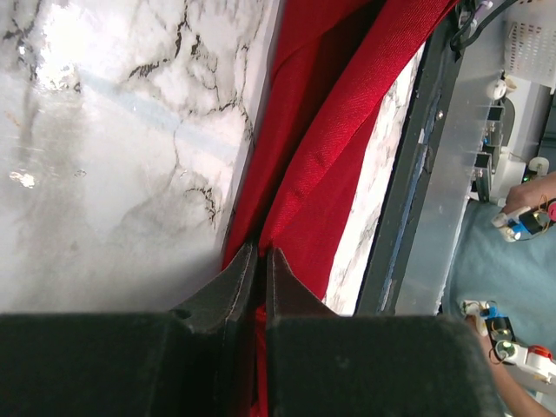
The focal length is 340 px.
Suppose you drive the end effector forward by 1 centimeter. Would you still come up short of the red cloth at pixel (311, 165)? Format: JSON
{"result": true}

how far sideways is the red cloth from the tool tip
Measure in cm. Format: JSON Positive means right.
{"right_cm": 1.9}

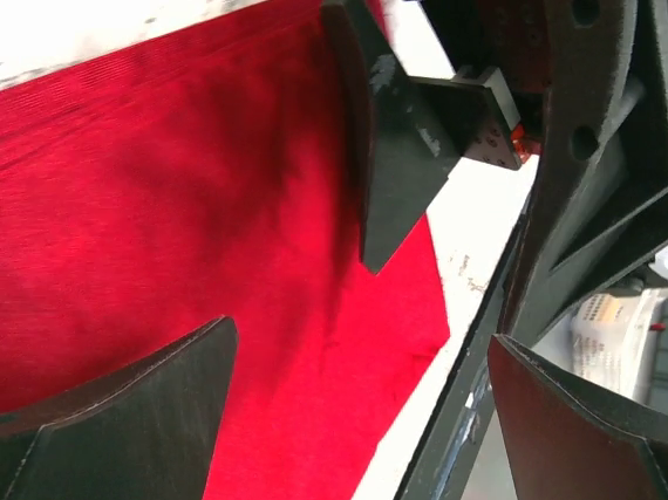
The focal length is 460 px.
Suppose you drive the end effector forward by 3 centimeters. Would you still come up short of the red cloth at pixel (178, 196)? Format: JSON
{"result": true}

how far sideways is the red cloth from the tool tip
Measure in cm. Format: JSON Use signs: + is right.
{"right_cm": -6.4}

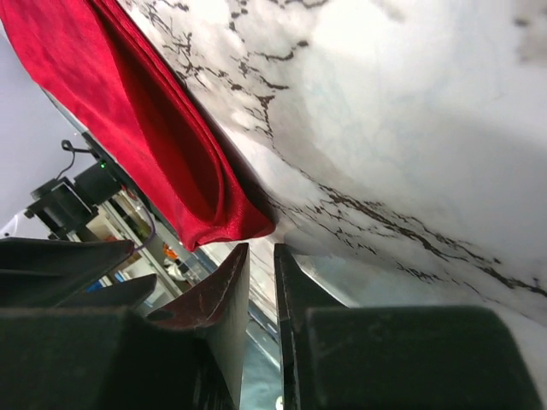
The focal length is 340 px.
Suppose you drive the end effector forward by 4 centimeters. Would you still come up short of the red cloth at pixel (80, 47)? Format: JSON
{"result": true}

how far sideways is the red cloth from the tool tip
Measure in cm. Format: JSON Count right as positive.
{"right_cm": -9.1}

